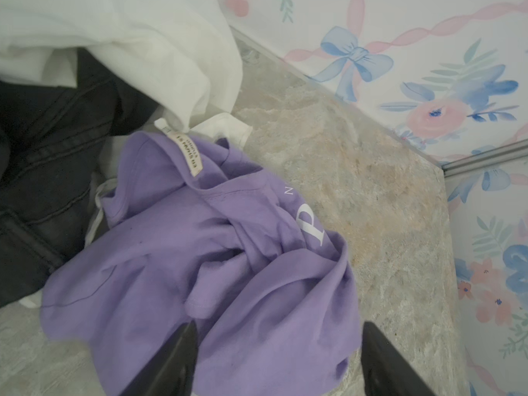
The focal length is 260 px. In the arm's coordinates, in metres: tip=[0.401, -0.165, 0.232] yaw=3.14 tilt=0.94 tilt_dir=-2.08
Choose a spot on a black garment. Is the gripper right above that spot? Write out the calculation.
Black garment: pixel (8, 142)
Going straight down, the gripper lands at: (160, 302)
Gap right in the image ≈ -0.120 m
Gap up in the image ≈ 0.103 m
Image right, in the arm's axes = (cos(yaw), sin(yaw)) = (cos(3.14), sin(3.14)) = (-1.000, 0.002)
Image up, in the arm's axes = (-sin(yaw), cos(yaw)) = (-0.002, -1.000)
Move = gap right × image right + gap up × image up = -0.120 × (-1.000, 0.002) + 0.103 × (-0.002, -1.000) = (0.120, -0.103) m
Goal = tip + move = (0.401, -0.165) + (0.120, -0.103) = (0.521, -0.268) m
Length of the move = √(0.120² + (-0.103)²) = 0.158 m
Lined up (within 0.02 m)? 0.158 ≥ 0.02, so no
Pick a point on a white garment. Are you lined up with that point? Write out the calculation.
White garment: pixel (8, 9)
Going straight down, the gripper lands at: (160, 302)
Gap right in the image ≈ -0.126 m
Gap up in the image ≈ 0.165 m
Image right, in the arm's axes = (cos(yaw), sin(yaw)) = (cos(3.14), sin(3.14)) = (-1.000, 0.002)
Image up, in the arm's axes = (-sin(yaw), cos(yaw)) = (-0.002, -1.000)
Move = gap right × image right + gap up × image up = -0.126 × (-1.000, 0.002) + 0.165 × (-0.002, -1.000) = (0.126, -0.165) m
Goal = tip + move = (0.401, -0.165) + (0.126, -0.165) = (0.527, -0.330) m
Length of the move = √(0.126² + (-0.165)²) = 0.208 m
Lined up (within 0.02 m)? 0.208 ≥ 0.02, so no
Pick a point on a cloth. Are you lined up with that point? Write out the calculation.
Cloth: pixel (218, 251)
Going straight down, the gripper lands at: (160, 302)
Gap right in the image ≈ 0.054 m
Gap up in the image ≈ 0.047 m
Image right, in the arm's axes = (cos(yaw), sin(yaw)) = (cos(3.14), sin(3.14)) = (-1.000, 0.002)
Image up, in the arm's axes = (-sin(yaw), cos(yaw)) = (-0.002, -1.000)
Move = gap right × image right + gap up × image up = 0.054 × (-1.000, 0.002) + 0.047 × (-0.002, -1.000) = (-0.054, -0.047) m
Goal = tip + move = (0.401, -0.165) + (-0.054, -0.047) = (0.347, -0.212) m
Length of the move = √((-0.054)² + (-0.047)²) = 0.072 m
Lined up (within 0.02 m)? 0.072 ≥ 0.02, so no
